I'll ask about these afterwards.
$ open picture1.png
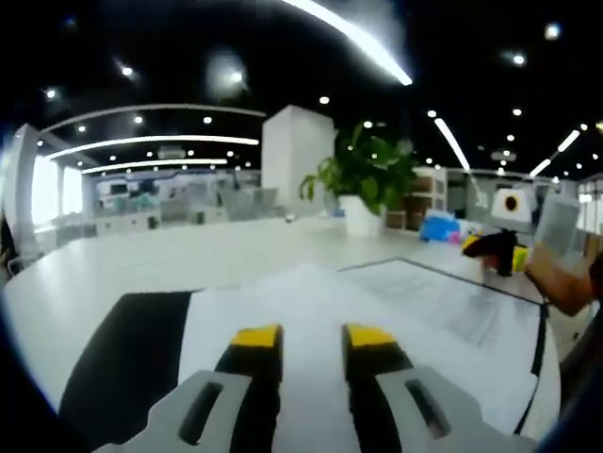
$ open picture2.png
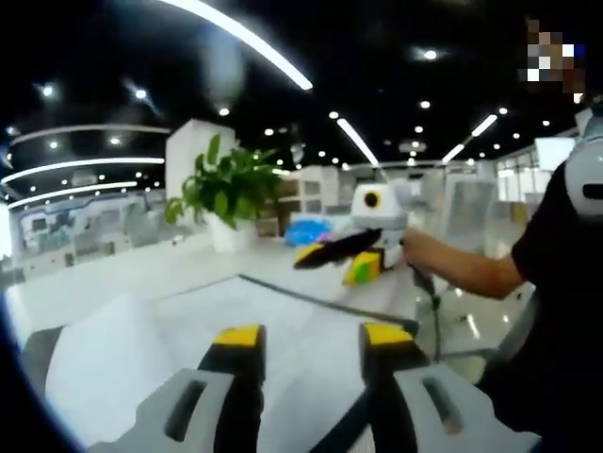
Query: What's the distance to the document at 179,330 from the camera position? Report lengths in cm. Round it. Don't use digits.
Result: eighteen centimetres
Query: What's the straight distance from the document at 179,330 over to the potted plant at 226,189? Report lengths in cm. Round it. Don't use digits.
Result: thirty-nine centimetres
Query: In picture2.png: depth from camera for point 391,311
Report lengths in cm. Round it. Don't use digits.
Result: twenty centimetres
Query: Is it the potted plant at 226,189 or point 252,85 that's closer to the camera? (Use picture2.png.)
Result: the potted plant at 226,189
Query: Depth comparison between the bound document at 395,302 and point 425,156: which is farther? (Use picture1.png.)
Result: point 425,156
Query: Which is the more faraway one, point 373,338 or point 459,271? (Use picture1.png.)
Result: point 459,271
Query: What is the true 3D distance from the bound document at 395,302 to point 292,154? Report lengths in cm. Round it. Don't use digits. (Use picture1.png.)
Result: three hundred twenty-nine centimetres
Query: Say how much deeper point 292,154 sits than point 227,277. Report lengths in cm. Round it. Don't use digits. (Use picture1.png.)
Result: two hundred eighty-nine centimetres
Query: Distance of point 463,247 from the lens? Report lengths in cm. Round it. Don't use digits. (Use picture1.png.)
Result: nineteen centimetres
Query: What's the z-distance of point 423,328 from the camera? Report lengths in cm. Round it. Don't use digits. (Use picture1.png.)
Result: sixteen centimetres
